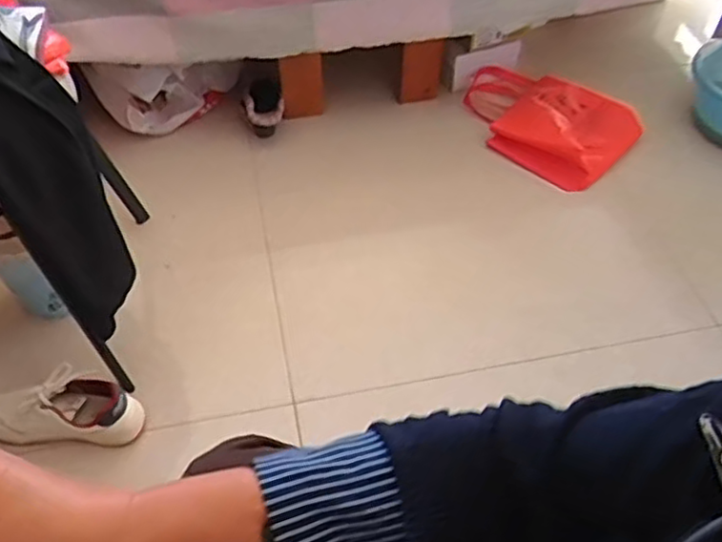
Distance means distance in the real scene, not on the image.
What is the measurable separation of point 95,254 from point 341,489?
741mm

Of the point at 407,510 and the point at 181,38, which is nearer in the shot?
the point at 407,510

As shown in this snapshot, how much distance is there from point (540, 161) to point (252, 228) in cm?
65.9

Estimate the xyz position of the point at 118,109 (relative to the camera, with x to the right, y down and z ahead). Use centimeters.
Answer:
(-55.2, -36.8, 154.2)

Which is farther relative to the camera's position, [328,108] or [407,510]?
[328,108]

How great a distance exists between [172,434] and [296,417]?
0.203 m

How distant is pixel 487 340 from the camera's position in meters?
1.307

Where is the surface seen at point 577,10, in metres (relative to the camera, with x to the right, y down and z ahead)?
(0.467, -0.563, 1.459)

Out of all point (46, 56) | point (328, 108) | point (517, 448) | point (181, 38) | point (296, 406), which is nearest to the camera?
point (517, 448)

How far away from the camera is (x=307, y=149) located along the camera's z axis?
1.548m

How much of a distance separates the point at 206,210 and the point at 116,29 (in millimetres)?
394

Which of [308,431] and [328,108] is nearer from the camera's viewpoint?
[308,431]

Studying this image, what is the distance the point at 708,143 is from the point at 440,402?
2.953 ft

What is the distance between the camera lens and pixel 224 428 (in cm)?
110.6

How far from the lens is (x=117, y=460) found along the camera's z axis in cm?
108.2

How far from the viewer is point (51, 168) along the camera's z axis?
0.867 meters

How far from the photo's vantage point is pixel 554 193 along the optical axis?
5.082 feet

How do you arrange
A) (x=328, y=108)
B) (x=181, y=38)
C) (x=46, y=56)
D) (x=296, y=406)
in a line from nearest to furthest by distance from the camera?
1. (x=46, y=56)
2. (x=296, y=406)
3. (x=181, y=38)
4. (x=328, y=108)

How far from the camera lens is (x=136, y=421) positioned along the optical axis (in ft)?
3.532

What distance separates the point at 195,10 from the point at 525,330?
93.5 cm

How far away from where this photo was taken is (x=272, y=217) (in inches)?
59.13

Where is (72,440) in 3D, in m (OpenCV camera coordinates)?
(-0.445, 0.262, 1.046)

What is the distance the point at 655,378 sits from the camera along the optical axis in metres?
1.249
